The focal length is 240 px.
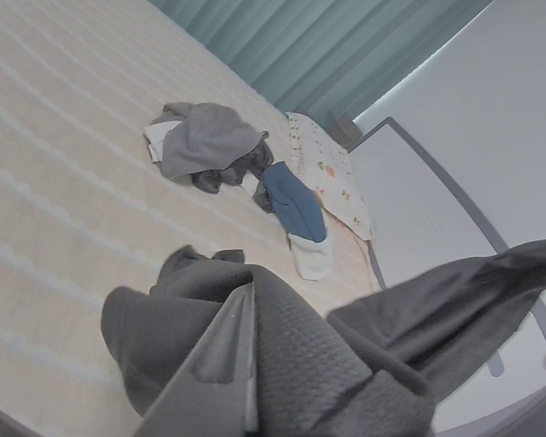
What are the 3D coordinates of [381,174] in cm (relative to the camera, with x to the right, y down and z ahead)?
(54.6, -20.6, 113.3)

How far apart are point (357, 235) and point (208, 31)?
1419mm

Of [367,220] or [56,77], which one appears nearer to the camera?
[56,77]

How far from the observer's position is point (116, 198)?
308mm

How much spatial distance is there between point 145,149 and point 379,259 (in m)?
0.89

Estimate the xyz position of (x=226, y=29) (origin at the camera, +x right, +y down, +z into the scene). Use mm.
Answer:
(-279, -1129, 1139)

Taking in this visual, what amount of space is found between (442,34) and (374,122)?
846mm

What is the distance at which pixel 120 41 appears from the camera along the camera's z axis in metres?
0.47

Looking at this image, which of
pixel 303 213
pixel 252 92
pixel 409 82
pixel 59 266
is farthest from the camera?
pixel 409 82

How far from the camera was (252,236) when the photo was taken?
0.51 metres

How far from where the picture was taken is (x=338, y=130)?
59.31 inches

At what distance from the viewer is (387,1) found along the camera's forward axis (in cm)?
100.3

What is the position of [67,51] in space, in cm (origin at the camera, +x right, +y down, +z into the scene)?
(-43.6, -32.6, 31.2)

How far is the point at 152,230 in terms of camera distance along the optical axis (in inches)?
13.21

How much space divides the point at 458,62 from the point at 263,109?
1235 mm

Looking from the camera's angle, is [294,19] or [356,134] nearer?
[294,19]

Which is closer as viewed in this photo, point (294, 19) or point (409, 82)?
point (294, 19)

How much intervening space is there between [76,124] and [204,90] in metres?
0.51

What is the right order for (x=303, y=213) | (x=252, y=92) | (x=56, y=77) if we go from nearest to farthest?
(x=56, y=77), (x=303, y=213), (x=252, y=92)

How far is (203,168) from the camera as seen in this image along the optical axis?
42.2 centimetres

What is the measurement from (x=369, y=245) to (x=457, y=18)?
167.4cm

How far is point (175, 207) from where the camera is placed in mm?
390

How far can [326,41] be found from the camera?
1.22 m
